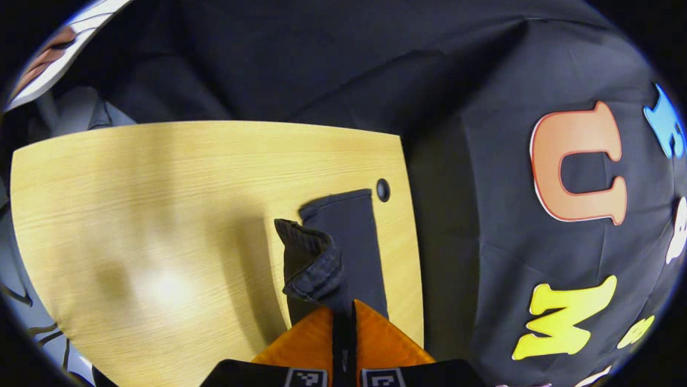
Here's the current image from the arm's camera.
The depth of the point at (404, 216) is 631 millimeters.
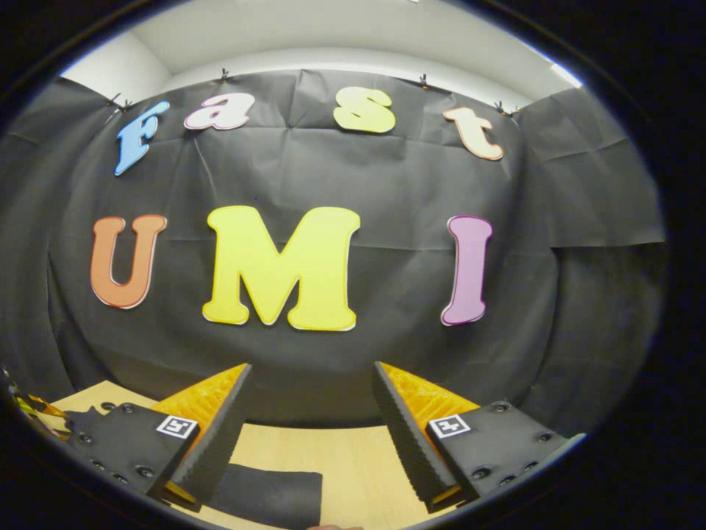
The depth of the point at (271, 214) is 544 millimeters.
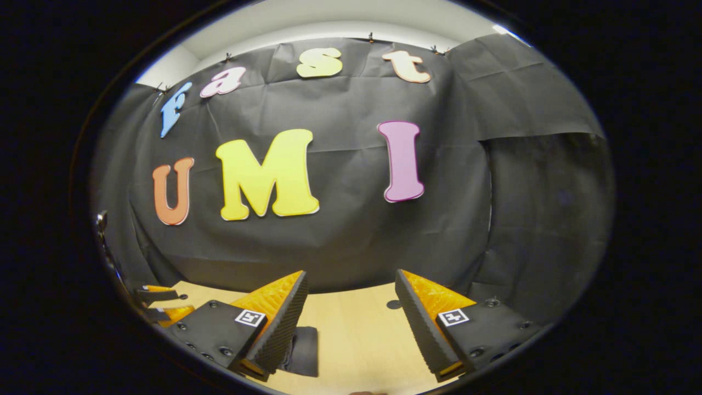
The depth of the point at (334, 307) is 524 millimeters.
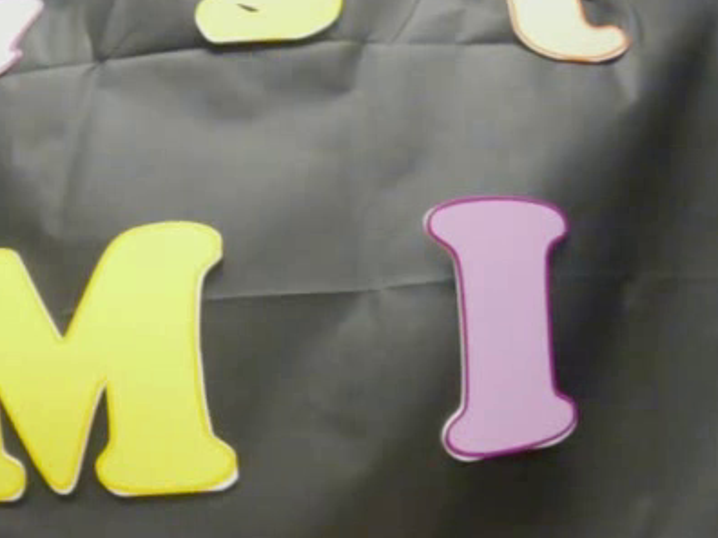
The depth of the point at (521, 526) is 585 millimeters.
